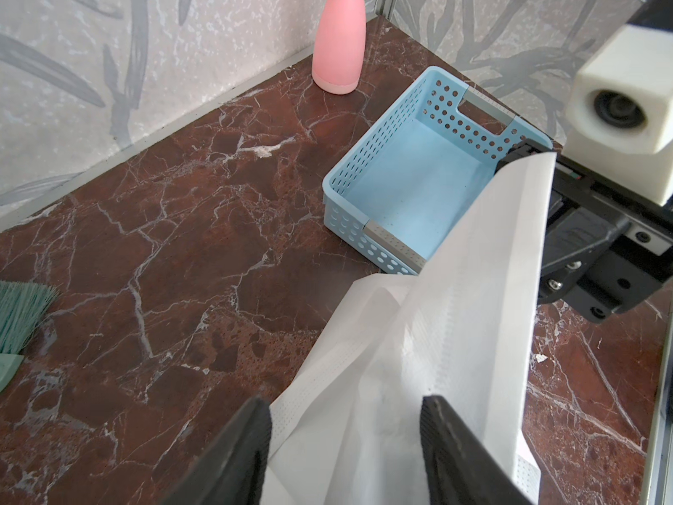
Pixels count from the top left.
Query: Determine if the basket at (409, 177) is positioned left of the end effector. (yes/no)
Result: No
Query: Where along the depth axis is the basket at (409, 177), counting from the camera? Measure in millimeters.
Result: 439
